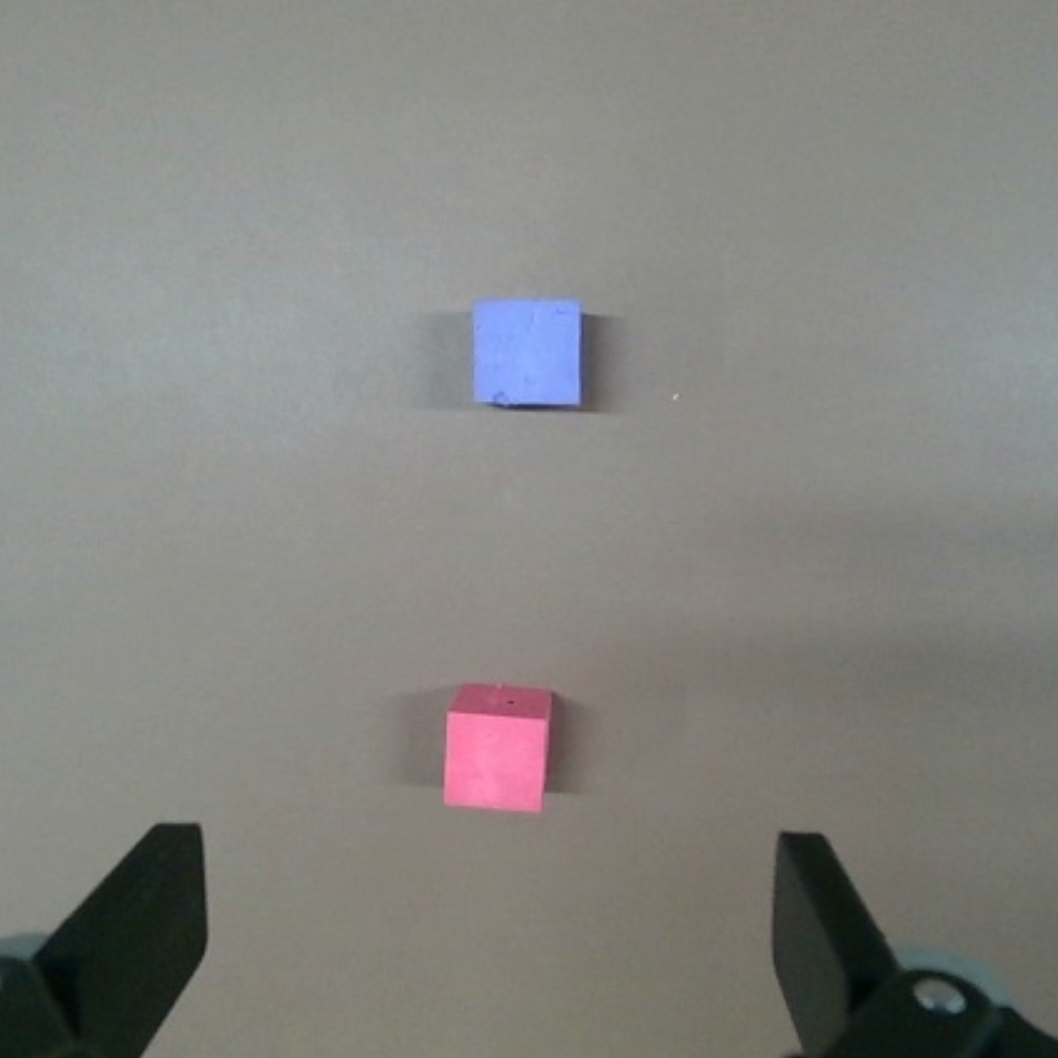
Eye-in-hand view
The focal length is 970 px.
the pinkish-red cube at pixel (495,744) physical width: 63 mm
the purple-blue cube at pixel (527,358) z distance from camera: 552 mm
